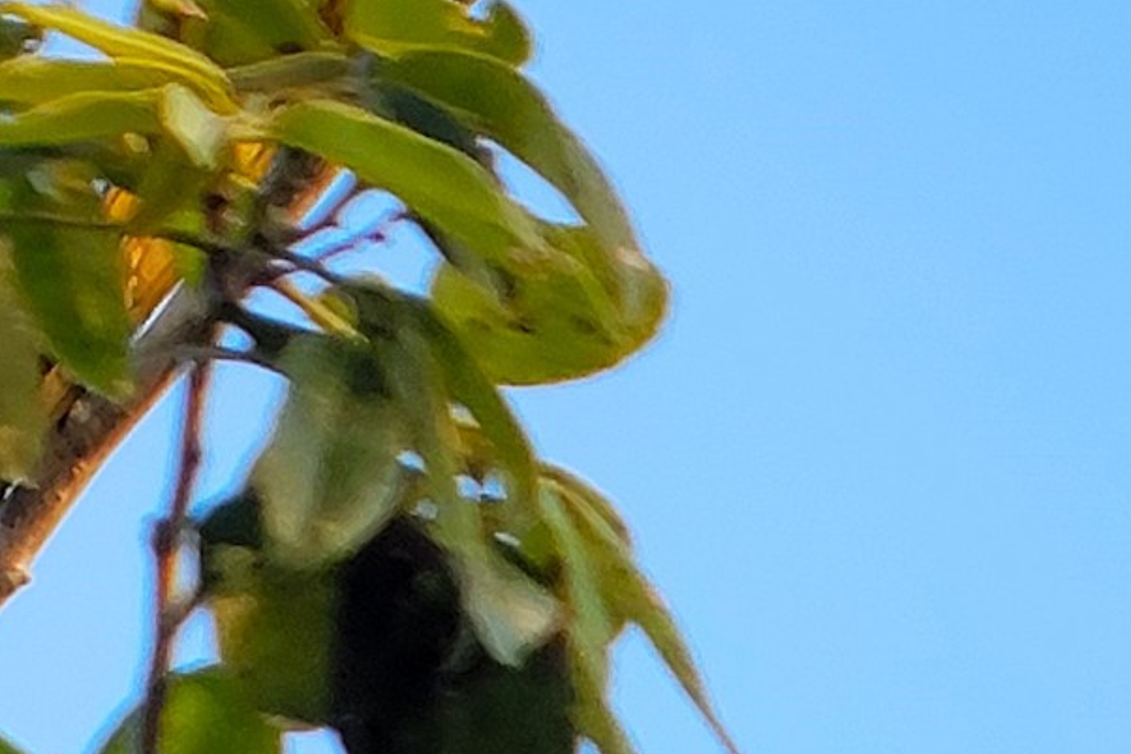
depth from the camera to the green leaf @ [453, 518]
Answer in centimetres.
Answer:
Around 76.9 cm
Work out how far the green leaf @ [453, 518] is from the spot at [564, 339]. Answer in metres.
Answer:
Around 0.051 m
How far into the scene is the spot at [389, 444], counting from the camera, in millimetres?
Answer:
Around 780 mm
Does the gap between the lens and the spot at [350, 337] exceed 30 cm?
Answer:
Yes
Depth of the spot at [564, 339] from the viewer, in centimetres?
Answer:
Around 80.4 cm
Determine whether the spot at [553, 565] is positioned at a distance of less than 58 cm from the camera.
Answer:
No
